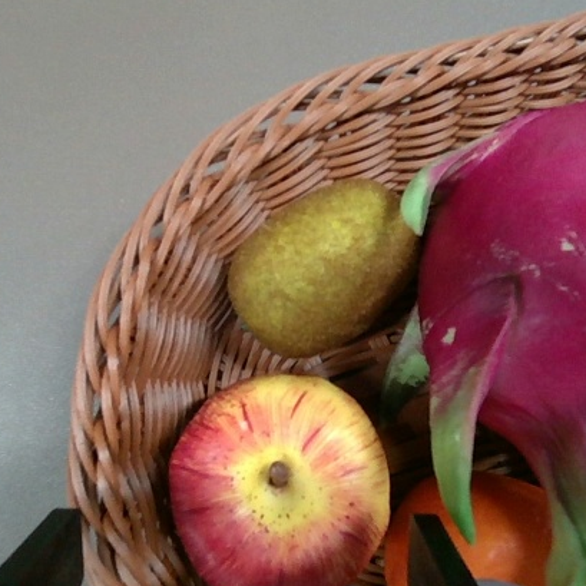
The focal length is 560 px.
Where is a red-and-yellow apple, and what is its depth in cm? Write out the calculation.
Pixel: (278, 469)
Opposite edges: (171, 490), (388, 490)
Size in the image = 388 - 171 = 217 px
Physical size ~ 6.4 cm
Distance = focal length * physical size / size in the image = 560 * 6.4 / 217 = 16.5 cm
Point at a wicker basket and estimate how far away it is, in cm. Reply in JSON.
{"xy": [164, 343], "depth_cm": 18.4}
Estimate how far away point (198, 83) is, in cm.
23.8
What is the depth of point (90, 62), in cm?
23.6
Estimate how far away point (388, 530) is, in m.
0.194
